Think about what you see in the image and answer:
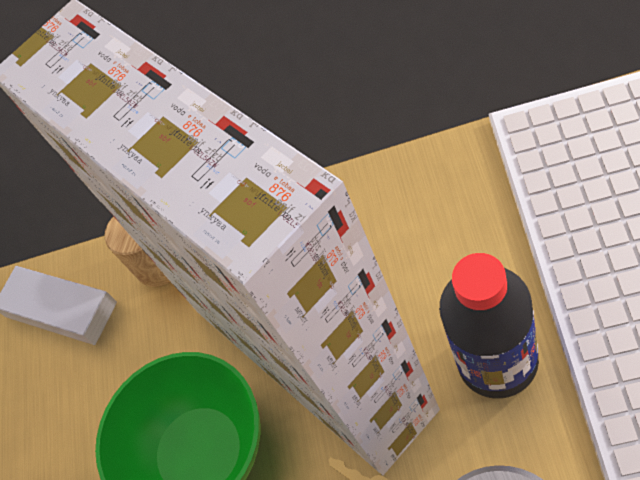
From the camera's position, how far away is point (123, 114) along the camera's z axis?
1.362ft

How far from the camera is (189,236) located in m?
0.37

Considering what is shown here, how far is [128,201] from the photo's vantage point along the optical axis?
431mm

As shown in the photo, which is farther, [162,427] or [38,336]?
[38,336]

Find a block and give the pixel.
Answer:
[56, 304]

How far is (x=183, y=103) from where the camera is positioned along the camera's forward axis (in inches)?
16.11

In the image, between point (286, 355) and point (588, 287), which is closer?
point (286, 355)

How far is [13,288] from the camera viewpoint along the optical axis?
2.382ft

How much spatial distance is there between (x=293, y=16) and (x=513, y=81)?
1.739ft

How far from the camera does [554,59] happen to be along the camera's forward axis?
1772 mm

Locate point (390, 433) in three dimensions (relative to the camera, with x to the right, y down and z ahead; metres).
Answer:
(0.044, 0.121, 0.565)

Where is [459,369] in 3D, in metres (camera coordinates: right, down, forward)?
(0.092, 0.085, 0.596)

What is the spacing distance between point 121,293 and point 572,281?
34.8 centimetres

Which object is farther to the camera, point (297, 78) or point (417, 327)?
point (297, 78)

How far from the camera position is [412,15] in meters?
1.92

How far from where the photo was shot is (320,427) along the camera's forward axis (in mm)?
626

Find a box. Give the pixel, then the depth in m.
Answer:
(230,225), 0.370 m

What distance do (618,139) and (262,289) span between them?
38.8 centimetres

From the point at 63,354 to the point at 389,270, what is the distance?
0.865ft
